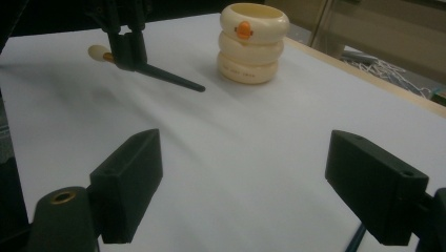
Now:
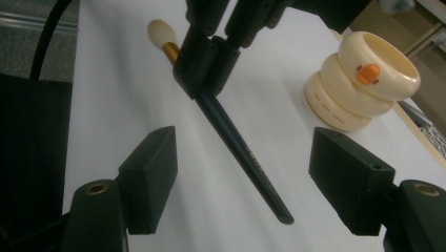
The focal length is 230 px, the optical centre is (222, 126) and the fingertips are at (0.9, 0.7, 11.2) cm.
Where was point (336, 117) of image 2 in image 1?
[246, 74]
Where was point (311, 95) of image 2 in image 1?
[222, 68]
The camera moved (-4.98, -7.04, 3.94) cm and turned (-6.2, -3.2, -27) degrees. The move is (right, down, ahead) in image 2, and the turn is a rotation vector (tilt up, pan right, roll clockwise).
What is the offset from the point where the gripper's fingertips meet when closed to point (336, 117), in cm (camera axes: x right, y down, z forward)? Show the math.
Same point in image 1: (246, 74)
Lens distortion: small
Corrected for the turn = (246, 74) rotated by (6.2, 3.2, 27) degrees = (287, 68)
Parallax in x = 287 − 336 = -49 px
Pixels from centre = 287 − 222 = 65 px
Depth = (focal length × move right − pixels from centre × move ahead) / parallax = (230 × (-4.98) − 65 × 3.94) / (-49) = (-1145.4 − 256.1) / (-49) = -1401.5 / (-49) = 28.6 cm
Right of the camera = (x − centre x) × depth / focal length = (336 − 222) × 28.6 / 230 = 14.2 cm
Down from the camera = (y − centre y) × depth / focal length = (117 − 126) × 28.6 / 230 = -1.1 cm
Offset = (right, down, depth) − fingertips = (14.2, -1.1, 28.6) − (0.9, 0.7, 11.2) = (13.3, -1.8, 17.4) cm
Would the fingertips close on that exact spot? no
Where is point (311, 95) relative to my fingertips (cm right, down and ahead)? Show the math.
Same point in image 1: (222, 68)
Lens distortion: small
Corrected for the turn = (222, 68) rotated by (6.2, 3.2, 27) degrees = (268, 51)
Parallax in y = 51 − 95 = -44 px
Pixels from centre = 51 − 126 = -75 px
Depth = (focal length × move down − pixels from centre × move ahead) / parallax = (230 × (-7.04) − (-75) × 3.94) / (-44) = (-1619.2 − (-295.5)) / (-44) = -1323.7 / (-44) = 30.1 cm
Right of the camera = (x − centre x) × depth / focal length = (311 − 222) × 30.1 / 230 = 11.6 cm
Down from the camera = (y − centre y) × depth / focal length = (95 − 126) × 30.1 / 230 = -4.1 cm
Offset = (right, down, depth) − fingertips = (11.6, -4.1, 30.1) − (0.9, 0.7, 11.2) = (10.7, -4.8, 18.9) cm
Would the fingertips close on that exact spot? no
